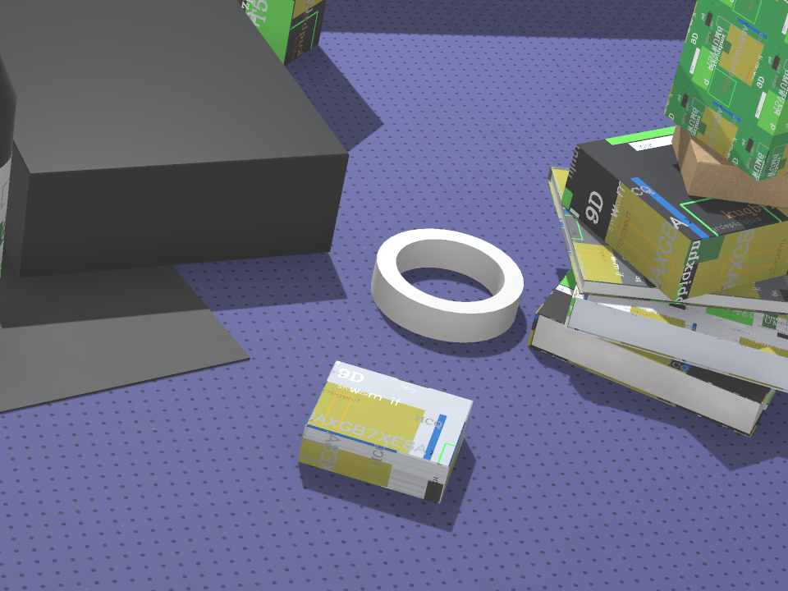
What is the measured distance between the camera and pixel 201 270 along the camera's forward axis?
141.4cm

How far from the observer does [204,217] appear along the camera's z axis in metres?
1.396

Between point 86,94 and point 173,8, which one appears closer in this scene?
point 86,94

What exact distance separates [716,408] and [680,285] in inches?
3.39

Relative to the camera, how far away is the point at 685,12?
1905 millimetres

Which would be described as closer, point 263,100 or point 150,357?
point 150,357

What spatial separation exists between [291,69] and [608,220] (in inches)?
14.85

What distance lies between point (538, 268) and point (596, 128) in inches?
9.15

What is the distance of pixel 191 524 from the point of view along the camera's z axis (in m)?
1.197

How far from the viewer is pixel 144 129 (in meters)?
1.391

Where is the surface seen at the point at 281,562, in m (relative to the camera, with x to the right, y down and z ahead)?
(-0.064, 0.152, 1.184)

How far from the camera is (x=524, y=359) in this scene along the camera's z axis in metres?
1.397

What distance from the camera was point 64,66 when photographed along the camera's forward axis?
56.78 inches

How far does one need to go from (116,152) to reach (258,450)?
23.3cm

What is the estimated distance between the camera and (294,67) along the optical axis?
5.508 feet

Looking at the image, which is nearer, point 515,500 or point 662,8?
point 515,500

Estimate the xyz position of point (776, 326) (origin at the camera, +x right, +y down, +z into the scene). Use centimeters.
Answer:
(25.5, 2.0, 138.6)
